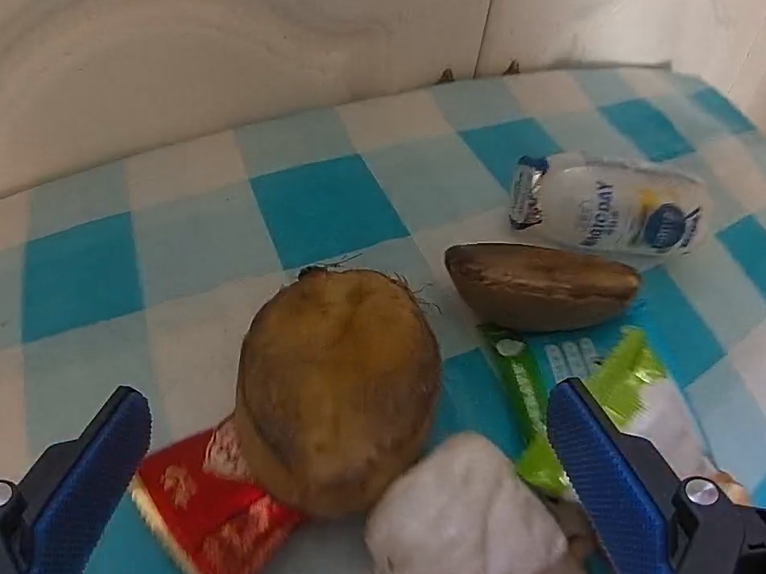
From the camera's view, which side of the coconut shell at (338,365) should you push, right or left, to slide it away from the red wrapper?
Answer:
left
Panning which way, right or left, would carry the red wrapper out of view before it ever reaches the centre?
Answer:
right
